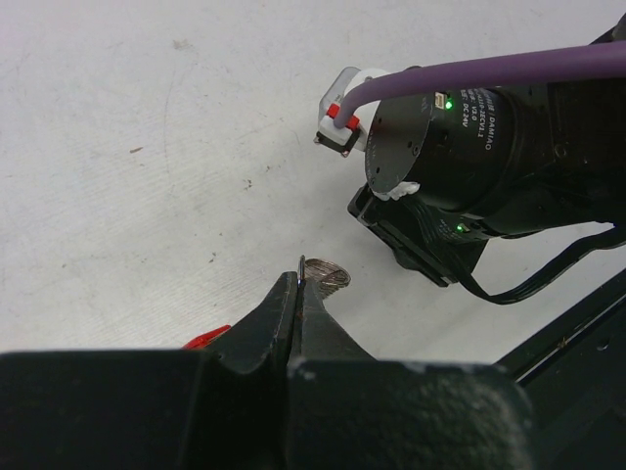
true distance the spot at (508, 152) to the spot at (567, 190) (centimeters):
3
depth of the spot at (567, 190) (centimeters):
16
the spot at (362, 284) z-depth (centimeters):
37
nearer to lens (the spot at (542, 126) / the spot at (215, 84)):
spot at (542, 126)
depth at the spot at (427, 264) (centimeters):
29
